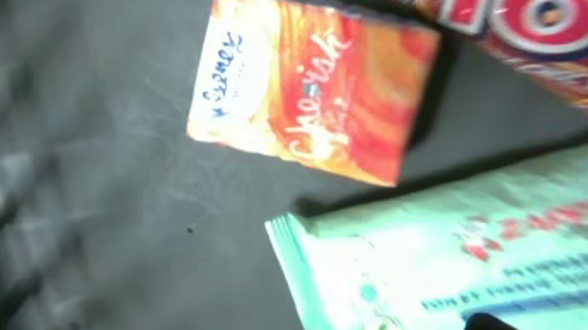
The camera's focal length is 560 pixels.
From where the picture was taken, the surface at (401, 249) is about 20 centimeters away.
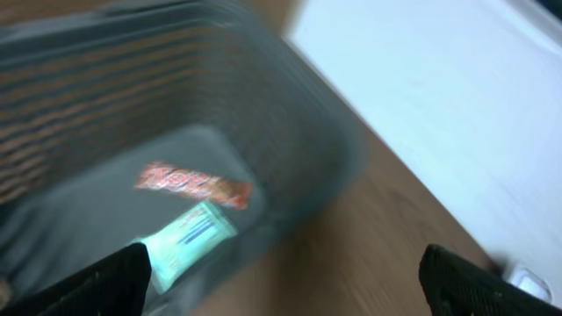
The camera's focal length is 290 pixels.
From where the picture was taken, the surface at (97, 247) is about 40 centimeters away.
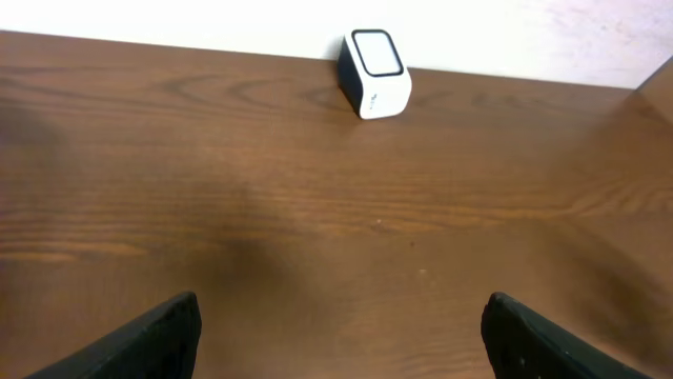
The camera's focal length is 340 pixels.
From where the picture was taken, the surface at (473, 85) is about 67 centimeters away.
